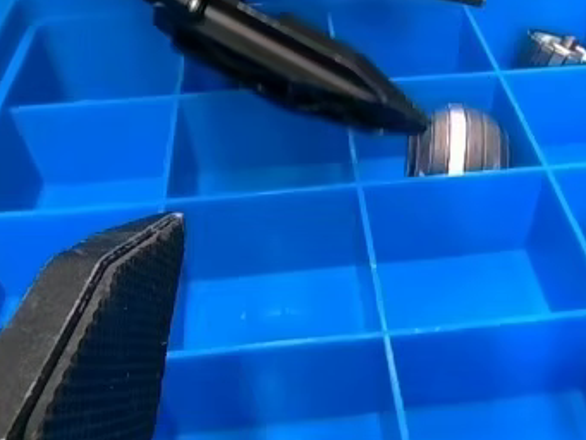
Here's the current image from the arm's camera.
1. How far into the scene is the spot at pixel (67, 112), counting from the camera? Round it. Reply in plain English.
Along the camera's viewing axis, the spot at pixel (67, 112) is 22 centimeters out.
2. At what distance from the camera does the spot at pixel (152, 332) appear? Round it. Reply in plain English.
From where the picture was taken, the spot at pixel (152, 332) is about 9 centimeters away.
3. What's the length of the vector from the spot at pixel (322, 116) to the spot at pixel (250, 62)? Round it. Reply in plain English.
The spot at pixel (322, 116) and the spot at pixel (250, 62) sit about 3 centimeters from each other.
